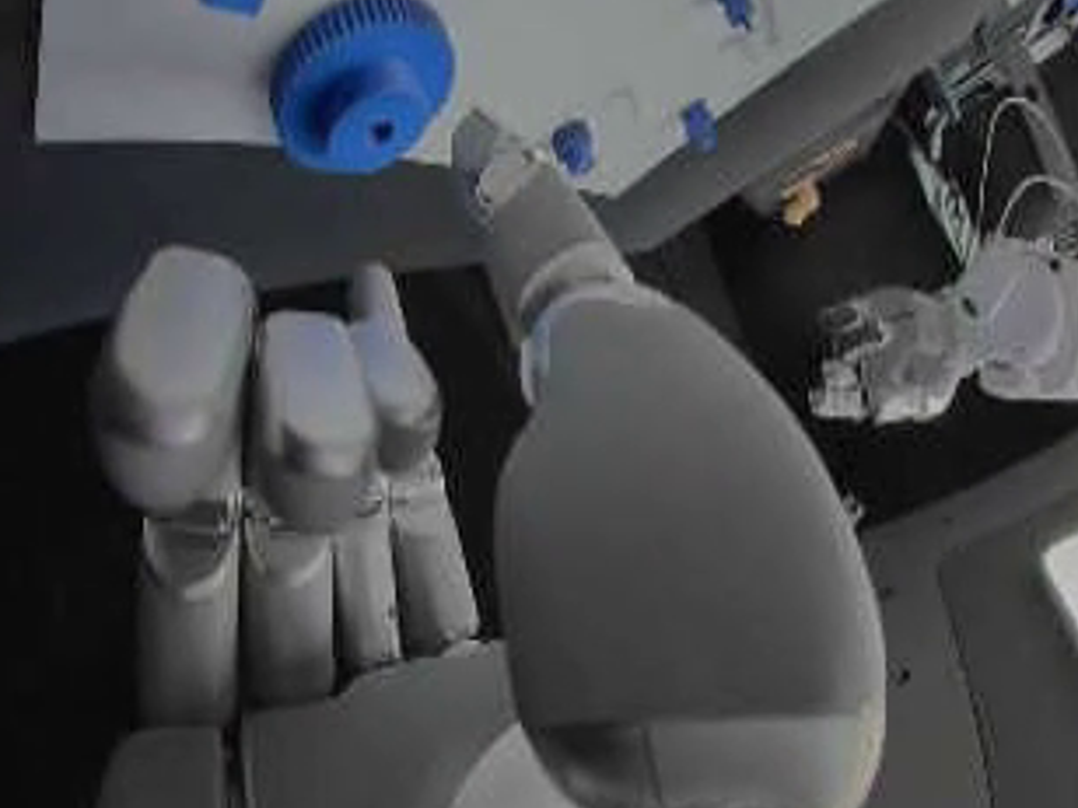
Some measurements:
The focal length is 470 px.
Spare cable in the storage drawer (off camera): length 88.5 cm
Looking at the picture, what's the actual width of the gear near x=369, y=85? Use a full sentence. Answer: The gear near x=369, y=85 has a width of 0.057 metres.
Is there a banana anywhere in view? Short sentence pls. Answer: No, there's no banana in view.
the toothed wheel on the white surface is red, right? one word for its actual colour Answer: Blue
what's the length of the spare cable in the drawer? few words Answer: 88.5 cm
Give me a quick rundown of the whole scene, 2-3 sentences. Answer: A grey robot hand fills most of the foreground, with its thumb reaching toward a white surface at the top. A toothed plastic wheel and a few smaller parts sit on that surface. Another robotic hand is visible at the right over a dark background.
